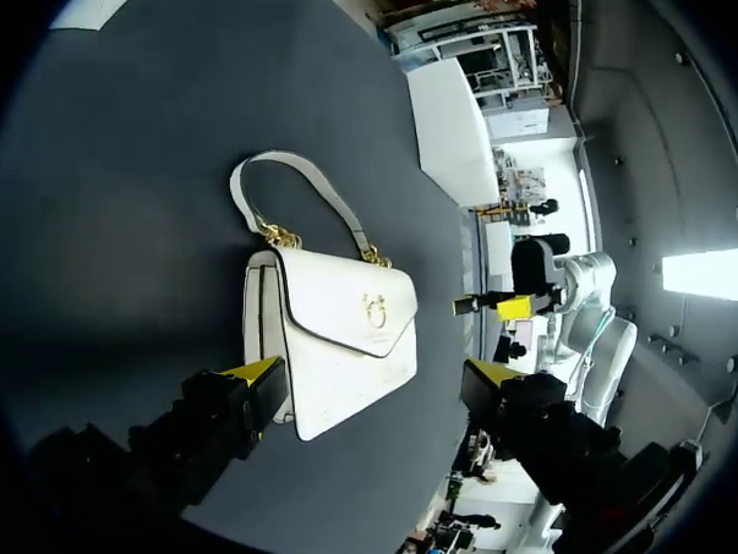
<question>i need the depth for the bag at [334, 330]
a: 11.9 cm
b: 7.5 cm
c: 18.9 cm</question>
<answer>c: 18.9 cm</answer>
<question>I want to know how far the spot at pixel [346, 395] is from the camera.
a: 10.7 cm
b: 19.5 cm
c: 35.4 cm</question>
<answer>b: 19.5 cm</answer>
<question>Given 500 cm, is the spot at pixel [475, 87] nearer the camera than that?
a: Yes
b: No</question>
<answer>a: Yes</answer>
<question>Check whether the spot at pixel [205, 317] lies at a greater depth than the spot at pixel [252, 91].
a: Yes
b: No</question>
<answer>b: No</answer>
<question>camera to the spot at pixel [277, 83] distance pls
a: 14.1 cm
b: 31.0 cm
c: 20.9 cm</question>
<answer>c: 20.9 cm</answer>
